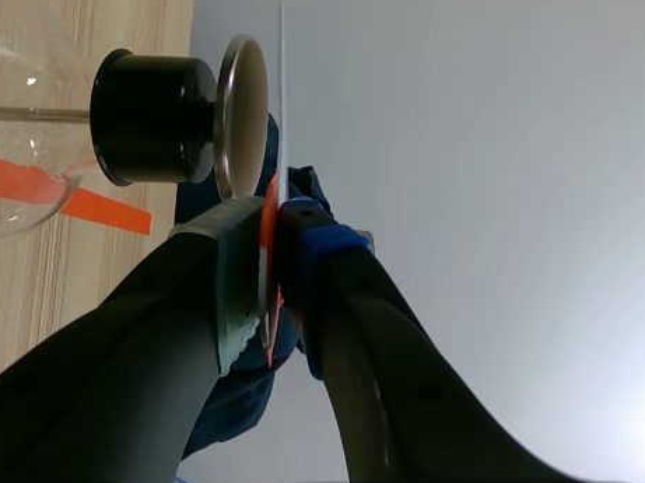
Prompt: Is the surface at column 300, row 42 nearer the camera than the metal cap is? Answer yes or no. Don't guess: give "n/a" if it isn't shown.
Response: No

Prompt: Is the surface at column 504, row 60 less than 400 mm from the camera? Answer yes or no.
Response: No

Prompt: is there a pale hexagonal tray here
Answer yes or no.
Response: No

